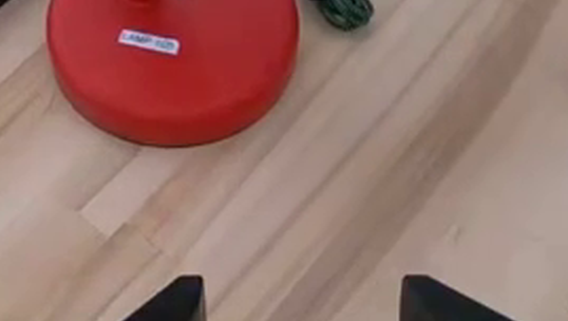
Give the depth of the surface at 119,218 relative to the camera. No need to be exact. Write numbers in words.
Fourteen inches.
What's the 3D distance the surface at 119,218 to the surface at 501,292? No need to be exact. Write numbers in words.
Eight inches.
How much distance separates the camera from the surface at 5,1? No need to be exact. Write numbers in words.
Sixteen inches.
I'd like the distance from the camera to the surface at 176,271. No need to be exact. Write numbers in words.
Fourteen inches.
